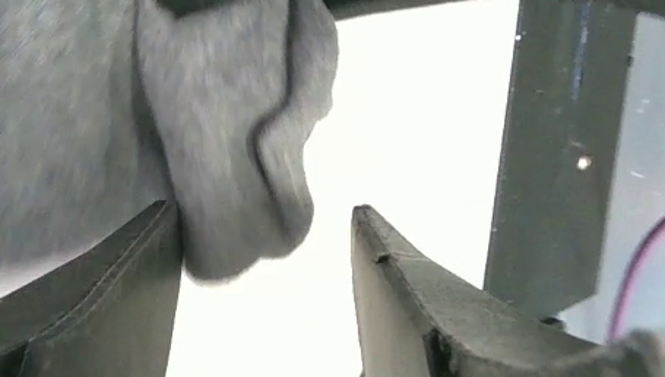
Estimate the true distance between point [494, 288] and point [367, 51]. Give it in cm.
approximately 16 cm
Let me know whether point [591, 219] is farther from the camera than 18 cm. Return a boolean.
true
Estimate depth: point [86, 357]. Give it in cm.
approximately 8 cm
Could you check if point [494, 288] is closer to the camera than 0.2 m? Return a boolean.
false
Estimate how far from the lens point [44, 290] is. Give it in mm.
approximately 90 mm
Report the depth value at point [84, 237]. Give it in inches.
approximately 6 in
